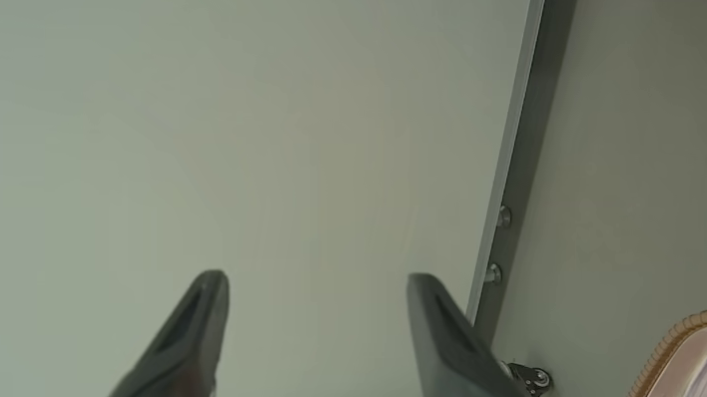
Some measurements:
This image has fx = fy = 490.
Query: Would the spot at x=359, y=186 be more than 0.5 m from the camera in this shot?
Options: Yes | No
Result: Yes
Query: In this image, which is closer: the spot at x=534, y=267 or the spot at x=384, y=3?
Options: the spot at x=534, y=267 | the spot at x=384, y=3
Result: the spot at x=384, y=3
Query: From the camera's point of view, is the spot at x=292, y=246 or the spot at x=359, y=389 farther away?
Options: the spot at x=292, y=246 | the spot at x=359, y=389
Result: the spot at x=359, y=389
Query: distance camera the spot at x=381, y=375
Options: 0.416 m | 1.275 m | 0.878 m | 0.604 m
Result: 0.878 m
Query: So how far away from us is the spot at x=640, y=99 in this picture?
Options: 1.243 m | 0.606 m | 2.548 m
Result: 0.606 m
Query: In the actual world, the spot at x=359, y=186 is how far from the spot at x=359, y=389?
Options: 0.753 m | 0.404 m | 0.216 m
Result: 0.404 m
